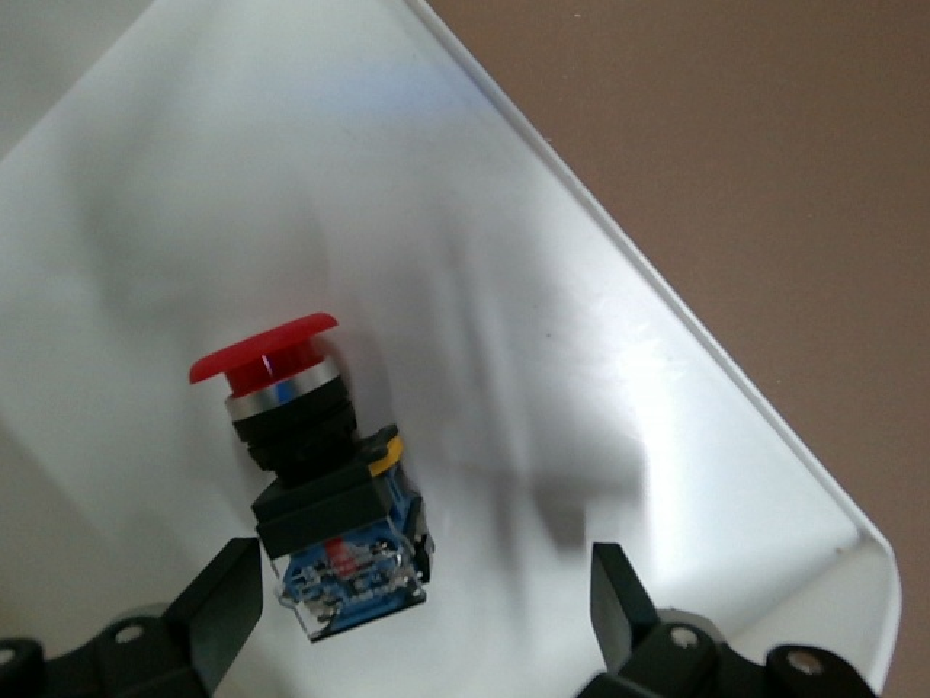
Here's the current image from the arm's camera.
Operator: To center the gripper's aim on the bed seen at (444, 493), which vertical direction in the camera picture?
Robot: no bed visible
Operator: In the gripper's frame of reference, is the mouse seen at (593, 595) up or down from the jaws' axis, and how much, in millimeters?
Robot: not in view
